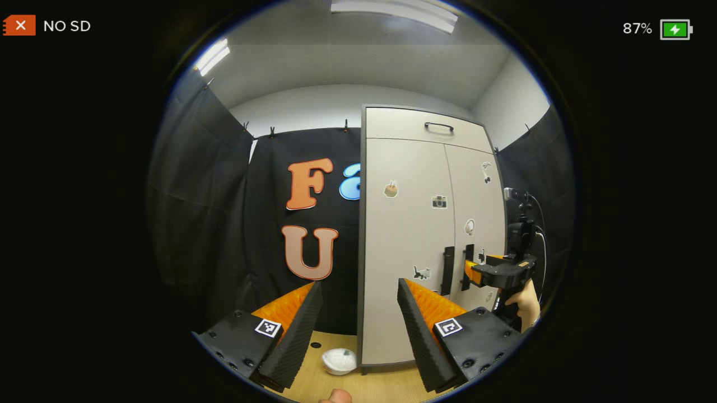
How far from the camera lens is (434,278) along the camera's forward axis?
421mm

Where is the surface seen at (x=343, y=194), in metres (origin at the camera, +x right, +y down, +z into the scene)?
(-0.081, -0.068, 1.077)

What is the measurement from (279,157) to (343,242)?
866 millimetres

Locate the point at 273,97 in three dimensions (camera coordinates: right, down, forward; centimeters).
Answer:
(-119.8, -175.3, 191.5)

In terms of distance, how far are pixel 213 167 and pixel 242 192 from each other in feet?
1.185

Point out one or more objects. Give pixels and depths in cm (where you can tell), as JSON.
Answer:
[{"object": "wooden floor", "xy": [369, 386]}, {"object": "stand", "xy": [521, 224]}, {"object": "beige shoe cabinet", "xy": [414, 235], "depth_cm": 43.6}, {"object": "handles", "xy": [447, 270], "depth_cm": 41.8}]

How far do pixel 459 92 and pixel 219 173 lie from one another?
2881mm

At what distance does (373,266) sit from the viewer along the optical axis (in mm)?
429

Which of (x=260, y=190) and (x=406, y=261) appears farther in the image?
(x=260, y=190)

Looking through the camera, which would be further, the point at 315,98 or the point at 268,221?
the point at 315,98

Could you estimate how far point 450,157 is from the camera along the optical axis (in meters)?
0.466

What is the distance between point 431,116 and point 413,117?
0.070 metres

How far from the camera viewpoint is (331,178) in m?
1.118

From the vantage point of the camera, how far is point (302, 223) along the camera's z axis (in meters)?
1.093

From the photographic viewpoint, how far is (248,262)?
1.138 meters

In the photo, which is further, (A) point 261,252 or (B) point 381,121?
(A) point 261,252

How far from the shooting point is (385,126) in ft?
1.639

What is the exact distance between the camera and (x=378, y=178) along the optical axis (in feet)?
1.536
